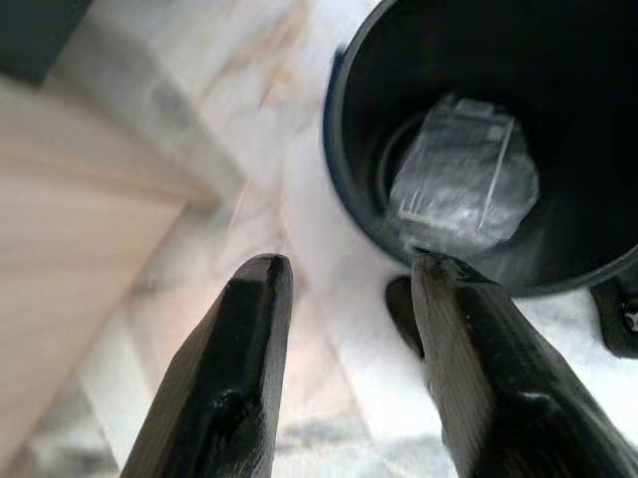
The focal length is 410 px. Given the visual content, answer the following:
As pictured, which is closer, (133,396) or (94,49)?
(133,396)

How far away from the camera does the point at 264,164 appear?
0.64 m

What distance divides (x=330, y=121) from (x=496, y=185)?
29.9 centimetres

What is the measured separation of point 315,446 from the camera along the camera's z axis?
1.999 feet

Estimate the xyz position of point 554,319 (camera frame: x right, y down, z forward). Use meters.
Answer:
(0.320, 0.115, 0.551)

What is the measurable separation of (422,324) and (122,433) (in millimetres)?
757

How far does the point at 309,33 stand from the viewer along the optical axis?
634 mm

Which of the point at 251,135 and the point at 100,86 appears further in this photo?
the point at 100,86

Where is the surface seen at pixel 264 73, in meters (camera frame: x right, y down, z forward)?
(-0.091, -0.260, 0.648)

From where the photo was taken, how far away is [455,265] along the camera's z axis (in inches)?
3.45

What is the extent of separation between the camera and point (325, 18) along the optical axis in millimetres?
629

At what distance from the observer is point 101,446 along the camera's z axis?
2.275ft

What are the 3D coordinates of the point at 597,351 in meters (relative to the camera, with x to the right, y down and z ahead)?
(0.376, 0.158, 0.547)

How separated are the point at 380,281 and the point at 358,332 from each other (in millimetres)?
83

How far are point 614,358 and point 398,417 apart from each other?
30.6 centimetres

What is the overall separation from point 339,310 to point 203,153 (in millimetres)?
334

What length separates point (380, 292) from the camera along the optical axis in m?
0.59

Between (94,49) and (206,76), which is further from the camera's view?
(94,49)

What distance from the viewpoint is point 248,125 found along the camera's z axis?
25.53 inches

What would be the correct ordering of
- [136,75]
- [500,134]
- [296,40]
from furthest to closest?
[136,75] > [296,40] > [500,134]

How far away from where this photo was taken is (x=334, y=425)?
0.60m

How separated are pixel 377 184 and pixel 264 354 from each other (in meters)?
0.54

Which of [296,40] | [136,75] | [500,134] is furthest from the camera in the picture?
[136,75]
